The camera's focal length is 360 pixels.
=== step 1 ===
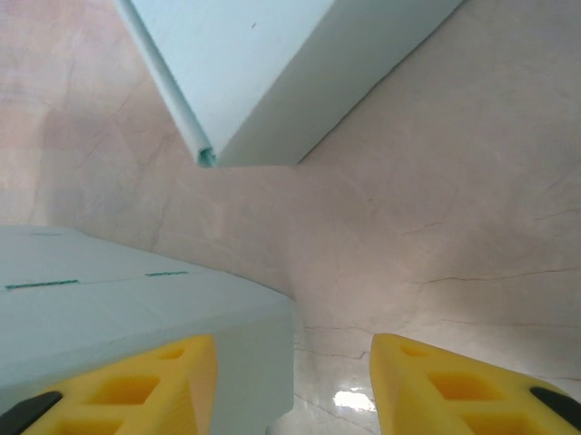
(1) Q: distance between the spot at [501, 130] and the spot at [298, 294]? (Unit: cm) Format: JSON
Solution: {"estimate_cm": 8.8}
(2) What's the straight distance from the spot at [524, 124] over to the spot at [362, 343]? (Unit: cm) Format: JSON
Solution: {"estimate_cm": 8.3}
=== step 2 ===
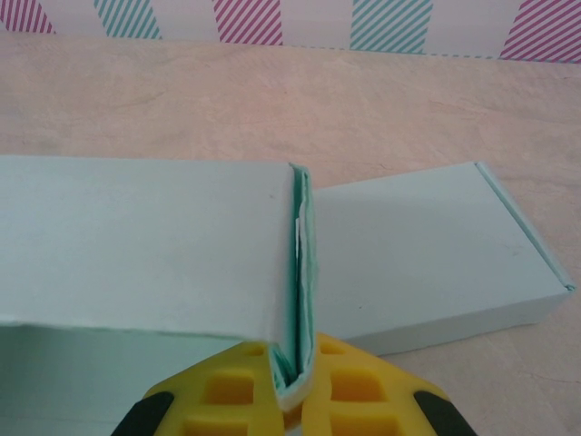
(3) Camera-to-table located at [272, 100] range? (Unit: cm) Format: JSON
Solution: {"estimate_cm": 37.7}
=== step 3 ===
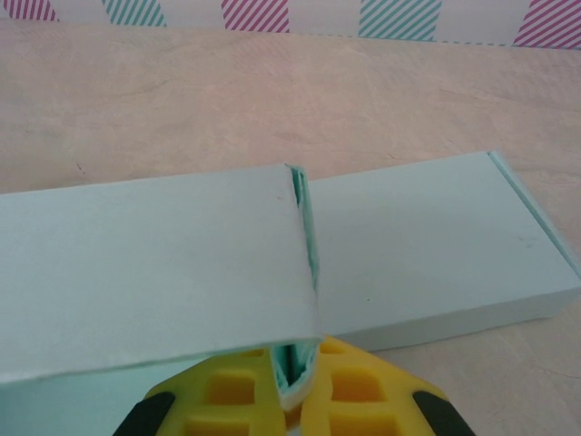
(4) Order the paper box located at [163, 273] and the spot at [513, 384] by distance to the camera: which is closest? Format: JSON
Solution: {"estimate": "paper box located at [163, 273]"}
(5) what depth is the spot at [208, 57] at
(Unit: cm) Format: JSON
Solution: {"estimate_cm": 41.4}
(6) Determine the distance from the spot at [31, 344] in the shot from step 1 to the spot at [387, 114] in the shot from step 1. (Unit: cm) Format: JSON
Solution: {"estimate_cm": 11.3}
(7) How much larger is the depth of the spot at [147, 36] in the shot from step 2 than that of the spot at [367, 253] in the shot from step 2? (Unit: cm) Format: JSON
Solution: {"estimate_cm": 29.1}
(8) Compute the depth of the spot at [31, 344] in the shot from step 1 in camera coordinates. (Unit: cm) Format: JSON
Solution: {"estimate_cm": 8.2}
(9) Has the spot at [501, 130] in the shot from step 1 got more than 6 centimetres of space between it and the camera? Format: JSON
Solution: {"estimate": true}
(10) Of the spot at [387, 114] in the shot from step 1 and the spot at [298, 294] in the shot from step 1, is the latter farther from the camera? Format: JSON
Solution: {"estimate": true}
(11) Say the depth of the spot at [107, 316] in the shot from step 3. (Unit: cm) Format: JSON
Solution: {"estimate_cm": 6.1}
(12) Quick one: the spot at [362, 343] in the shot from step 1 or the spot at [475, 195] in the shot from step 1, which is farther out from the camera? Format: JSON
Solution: {"estimate": "spot at [362, 343] in the shot from step 1"}
